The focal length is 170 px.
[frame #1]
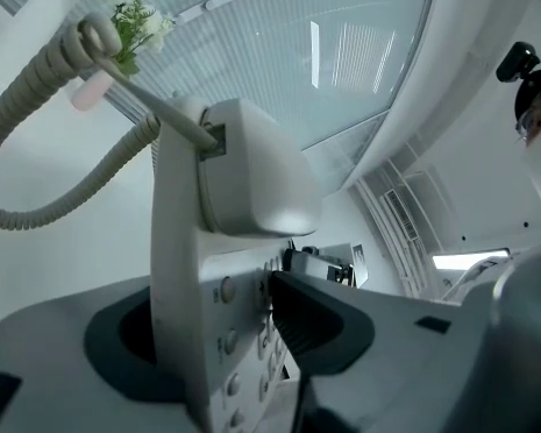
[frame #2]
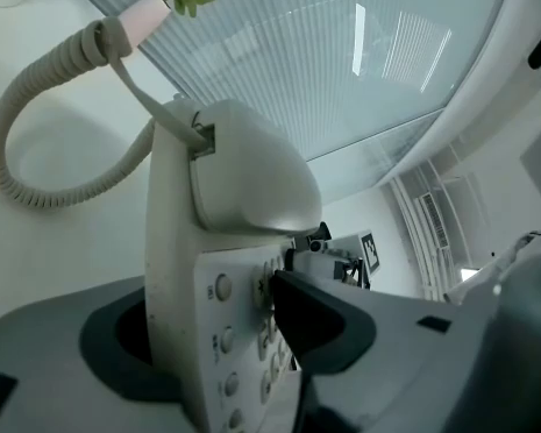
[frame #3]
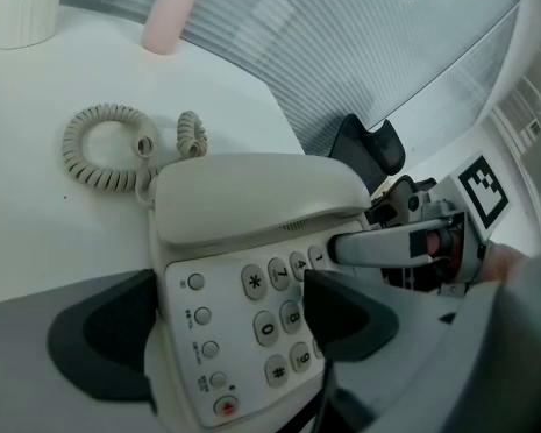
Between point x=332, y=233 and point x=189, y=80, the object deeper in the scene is point x=189, y=80.
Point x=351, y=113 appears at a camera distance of 0.75 meters.
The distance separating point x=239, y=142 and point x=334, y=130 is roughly 0.81 meters.
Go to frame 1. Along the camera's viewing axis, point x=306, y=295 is 0.07 meters out.
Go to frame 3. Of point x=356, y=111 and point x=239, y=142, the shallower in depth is point x=239, y=142.
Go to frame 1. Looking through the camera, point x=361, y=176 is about 3.09 meters away.
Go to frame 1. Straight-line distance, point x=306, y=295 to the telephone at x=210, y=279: 0.04 meters.
